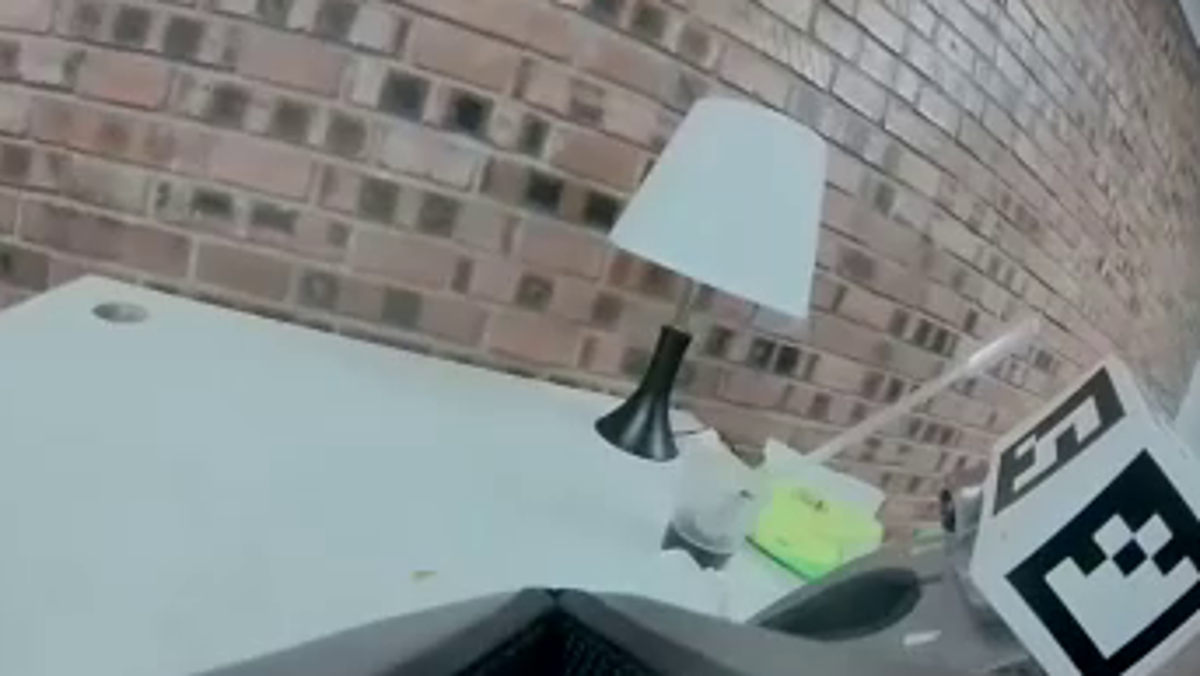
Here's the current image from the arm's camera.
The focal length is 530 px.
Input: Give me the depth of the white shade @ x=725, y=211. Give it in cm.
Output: Approx. 44.2cm.
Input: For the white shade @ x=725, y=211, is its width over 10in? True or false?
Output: False.
